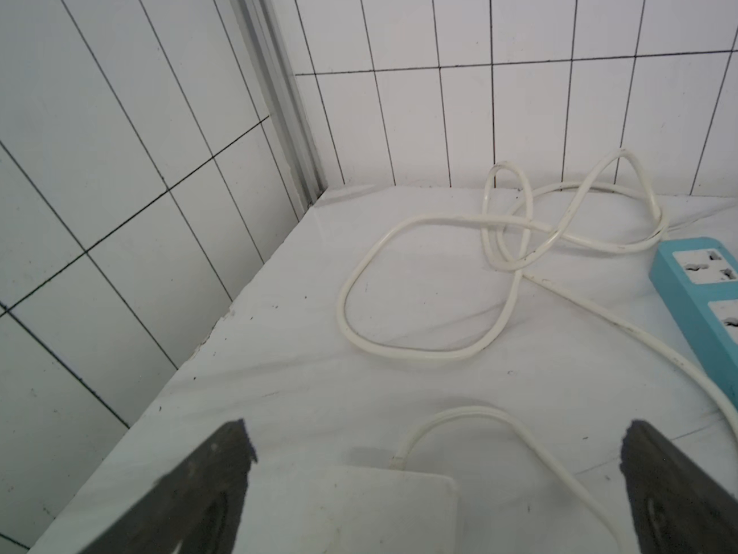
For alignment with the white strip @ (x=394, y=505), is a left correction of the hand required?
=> Yes
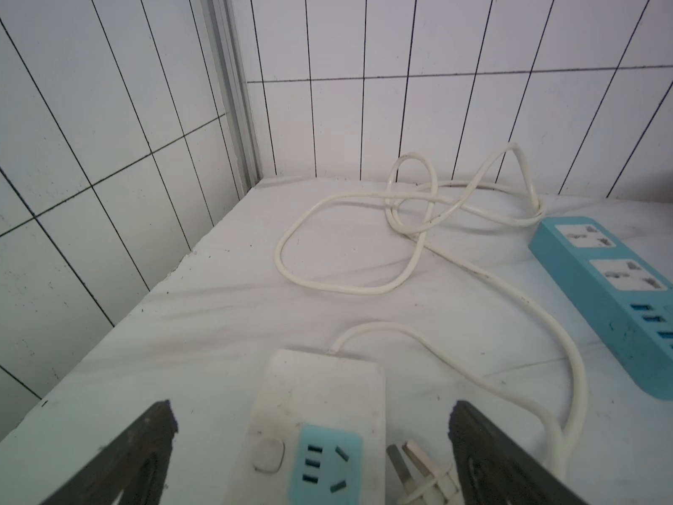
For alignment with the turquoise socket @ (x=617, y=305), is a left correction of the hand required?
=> No
